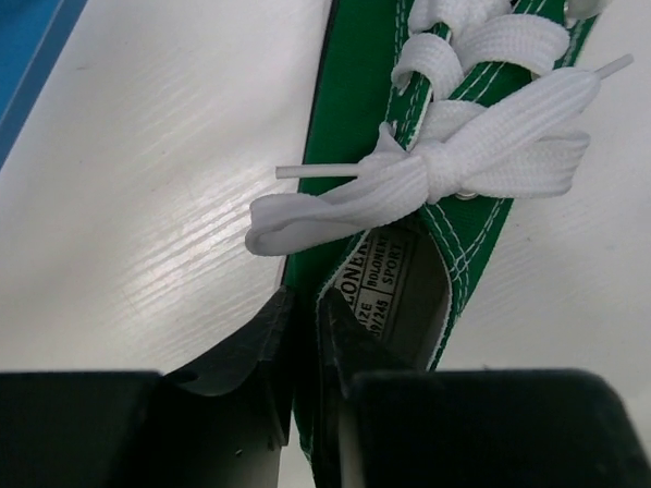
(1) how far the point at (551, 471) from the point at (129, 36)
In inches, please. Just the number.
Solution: 7.7
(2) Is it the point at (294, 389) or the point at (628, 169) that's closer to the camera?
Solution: point at (294, 389)
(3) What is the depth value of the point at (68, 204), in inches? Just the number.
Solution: 7.1
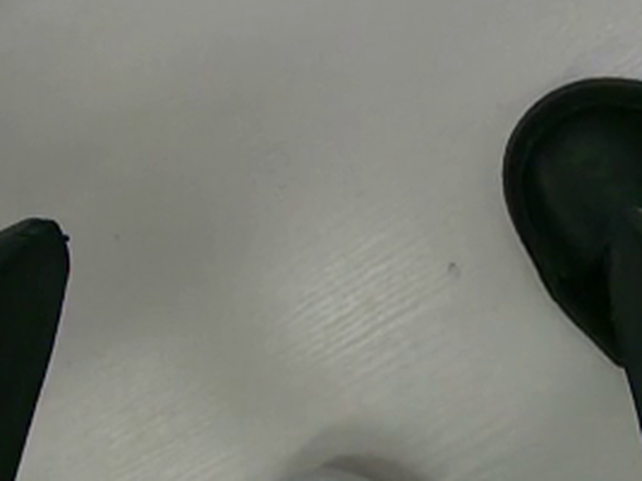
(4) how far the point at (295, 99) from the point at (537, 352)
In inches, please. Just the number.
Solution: 5.3
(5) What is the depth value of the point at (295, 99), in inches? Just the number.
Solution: 14.7
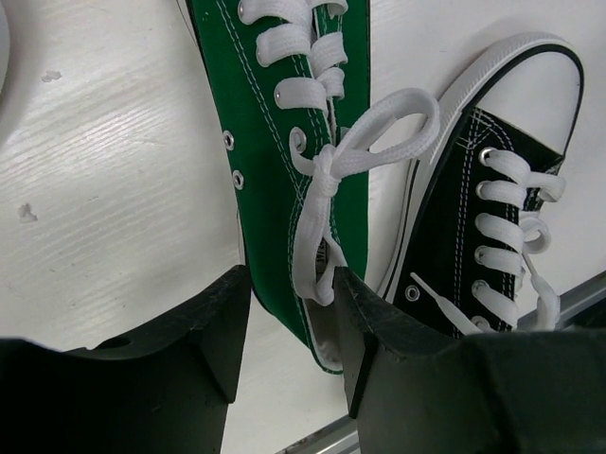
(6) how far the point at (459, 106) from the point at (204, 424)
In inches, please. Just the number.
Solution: 7.4
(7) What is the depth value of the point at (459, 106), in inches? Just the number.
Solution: 7.6
